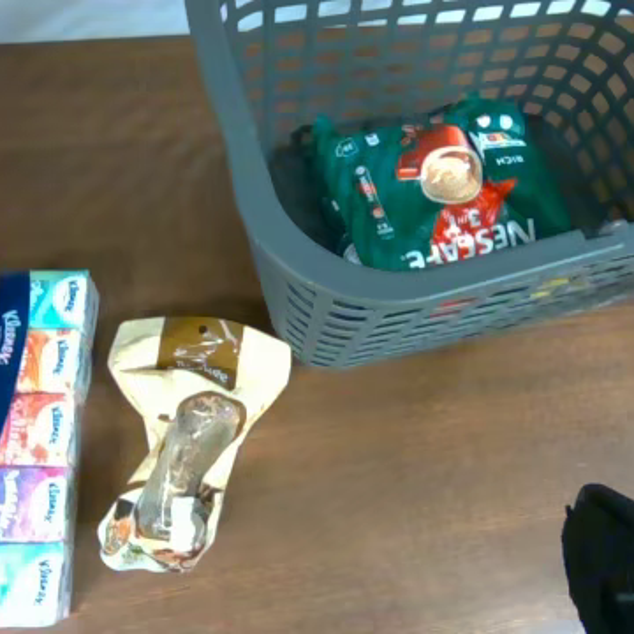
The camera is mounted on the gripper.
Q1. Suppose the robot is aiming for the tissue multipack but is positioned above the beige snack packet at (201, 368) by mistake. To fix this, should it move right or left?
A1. left

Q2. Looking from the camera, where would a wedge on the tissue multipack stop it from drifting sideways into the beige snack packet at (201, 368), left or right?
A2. right

